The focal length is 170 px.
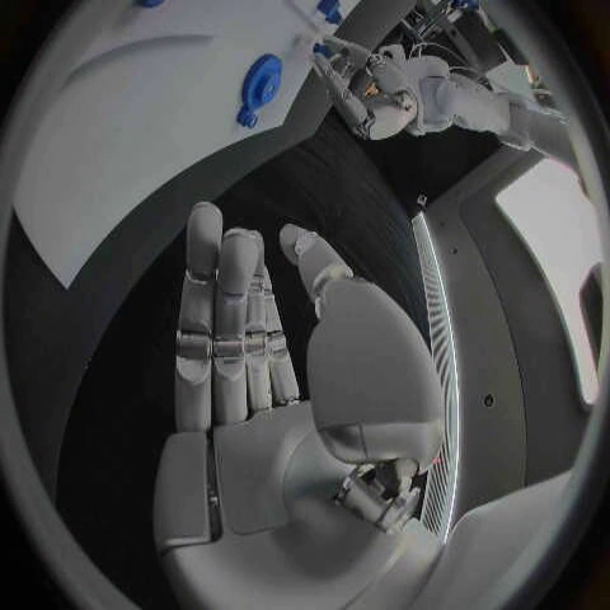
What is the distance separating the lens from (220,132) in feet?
0.48

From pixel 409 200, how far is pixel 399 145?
785 millimetres

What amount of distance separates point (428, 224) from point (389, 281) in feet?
5.85

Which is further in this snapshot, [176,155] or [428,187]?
[428,187]

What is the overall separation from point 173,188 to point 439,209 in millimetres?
3137

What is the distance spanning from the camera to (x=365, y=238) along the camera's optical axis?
1.22 metres

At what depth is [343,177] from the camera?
140.3cm

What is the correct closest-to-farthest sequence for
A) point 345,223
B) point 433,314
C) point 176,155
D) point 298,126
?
1. point 176,155
2. point 298,126
3. point 345,223
4. point 433,314

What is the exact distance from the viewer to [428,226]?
2.11 metres

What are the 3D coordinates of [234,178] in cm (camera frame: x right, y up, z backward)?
(-12.7, 19.5, -28.5)

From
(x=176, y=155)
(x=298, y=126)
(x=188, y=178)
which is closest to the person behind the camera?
(x=176, y=155)

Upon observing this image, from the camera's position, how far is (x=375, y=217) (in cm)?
147.8

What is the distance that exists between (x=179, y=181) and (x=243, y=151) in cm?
14.5

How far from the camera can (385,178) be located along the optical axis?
87.81 inches

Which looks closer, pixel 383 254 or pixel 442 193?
pixel 383 254

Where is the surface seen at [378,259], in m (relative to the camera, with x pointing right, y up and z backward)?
(0.605, 0.274, -1.236)

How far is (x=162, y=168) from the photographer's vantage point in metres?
0.10

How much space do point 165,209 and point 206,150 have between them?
7.2cm

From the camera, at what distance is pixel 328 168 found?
1329mm

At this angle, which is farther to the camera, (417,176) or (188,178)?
(417,176)

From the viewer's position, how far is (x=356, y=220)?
1.23 m

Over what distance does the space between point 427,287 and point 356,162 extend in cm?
153.1

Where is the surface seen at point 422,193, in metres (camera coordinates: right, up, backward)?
(1.972, 1.422, -2.130)
